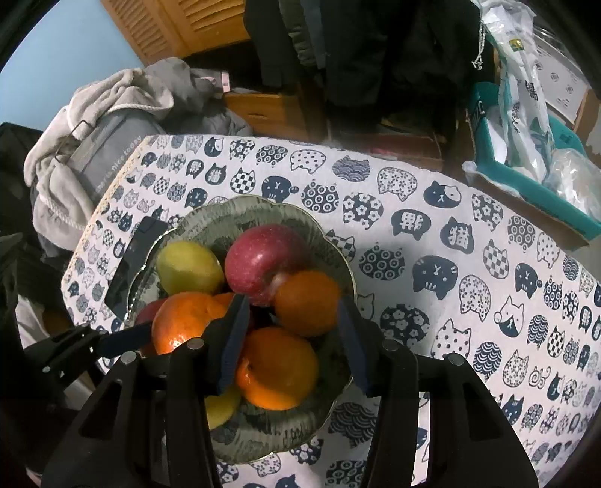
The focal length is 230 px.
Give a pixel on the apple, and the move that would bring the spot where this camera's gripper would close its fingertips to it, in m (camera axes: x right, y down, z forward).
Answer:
[263, 263], offset (-0.022, -0.021, 0.043)

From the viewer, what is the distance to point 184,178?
32.9 cm

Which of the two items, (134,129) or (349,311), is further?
(134,129)

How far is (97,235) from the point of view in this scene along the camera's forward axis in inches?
13.33

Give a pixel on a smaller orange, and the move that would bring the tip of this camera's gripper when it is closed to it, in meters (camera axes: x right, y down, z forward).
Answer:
(306, 301), offset (0.010, 0.004, 0.028)

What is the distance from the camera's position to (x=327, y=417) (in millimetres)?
114

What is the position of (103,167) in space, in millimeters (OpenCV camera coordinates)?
(-412, -167, 366)

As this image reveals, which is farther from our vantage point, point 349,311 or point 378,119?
point 378,119

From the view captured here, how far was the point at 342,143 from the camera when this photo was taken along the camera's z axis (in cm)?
67.5

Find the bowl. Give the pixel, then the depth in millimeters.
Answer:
[271,439], 155 millimeters

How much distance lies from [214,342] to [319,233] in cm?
12.4

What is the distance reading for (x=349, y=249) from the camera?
216mm

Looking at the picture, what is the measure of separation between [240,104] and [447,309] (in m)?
0.85

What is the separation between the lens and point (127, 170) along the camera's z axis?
381mm

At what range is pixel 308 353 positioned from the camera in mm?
150

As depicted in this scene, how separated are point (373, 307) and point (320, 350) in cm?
5.7

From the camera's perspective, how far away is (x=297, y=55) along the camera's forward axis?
0.36 m

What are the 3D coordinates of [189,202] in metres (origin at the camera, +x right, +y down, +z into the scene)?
(-0.146, -0.059, 0.310)

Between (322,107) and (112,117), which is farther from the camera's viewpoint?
(322,107)

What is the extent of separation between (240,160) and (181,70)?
0.56 m
